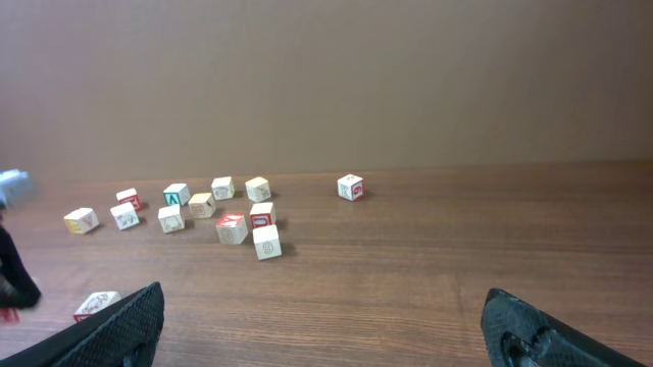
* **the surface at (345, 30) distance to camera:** 53.3 centimetres
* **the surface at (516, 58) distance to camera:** 51.7 centimetres
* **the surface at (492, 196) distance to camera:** 50.0 centimetres
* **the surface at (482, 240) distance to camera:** 41.0 centimetres
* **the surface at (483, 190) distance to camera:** 51.9 centimetres
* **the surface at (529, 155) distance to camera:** 58.2 centimetres
